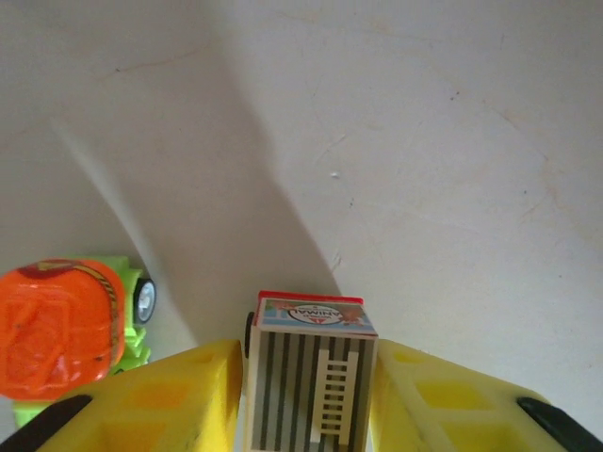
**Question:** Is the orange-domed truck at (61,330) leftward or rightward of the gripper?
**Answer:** Left

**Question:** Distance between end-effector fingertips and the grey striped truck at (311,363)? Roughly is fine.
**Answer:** 18 mm

